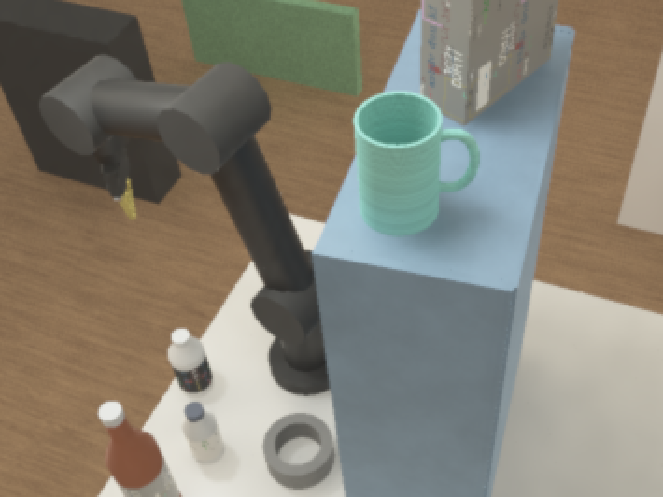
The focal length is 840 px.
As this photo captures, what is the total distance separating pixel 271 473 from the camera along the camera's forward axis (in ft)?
4.446

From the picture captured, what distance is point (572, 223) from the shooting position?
259.3cm

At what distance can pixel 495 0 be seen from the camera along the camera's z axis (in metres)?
0.822

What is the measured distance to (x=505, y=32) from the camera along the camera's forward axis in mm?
866

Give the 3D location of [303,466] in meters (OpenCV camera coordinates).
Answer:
(-0.044, 0.345, 1.325)

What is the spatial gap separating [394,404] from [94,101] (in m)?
0.651

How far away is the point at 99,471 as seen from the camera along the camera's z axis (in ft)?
7.010

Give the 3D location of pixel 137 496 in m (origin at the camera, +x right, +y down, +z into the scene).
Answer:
(-0.283, 0.362, 1.226)

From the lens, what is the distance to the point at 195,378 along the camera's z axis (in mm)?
1440

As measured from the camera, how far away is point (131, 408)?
7.408 ft

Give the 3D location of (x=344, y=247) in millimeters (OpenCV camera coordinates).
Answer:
(13, -1, 797)

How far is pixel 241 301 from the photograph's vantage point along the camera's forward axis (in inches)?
63.93

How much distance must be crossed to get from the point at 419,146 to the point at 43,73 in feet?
6.830

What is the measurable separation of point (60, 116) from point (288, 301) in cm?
44.0

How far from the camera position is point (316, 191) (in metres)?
2.772
